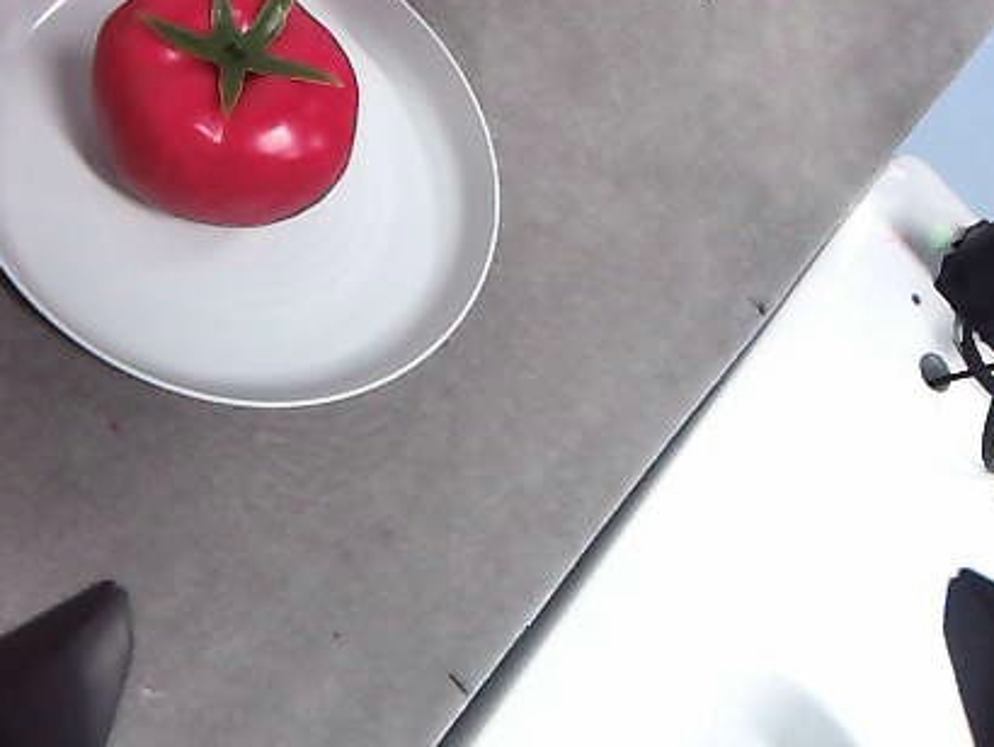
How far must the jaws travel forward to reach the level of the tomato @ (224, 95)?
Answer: roughly 23.3 centimetres
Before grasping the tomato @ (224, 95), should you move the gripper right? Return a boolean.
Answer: false
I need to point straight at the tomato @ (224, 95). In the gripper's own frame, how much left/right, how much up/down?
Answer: 9.7 centimetres left, then 2.4 centimetres up
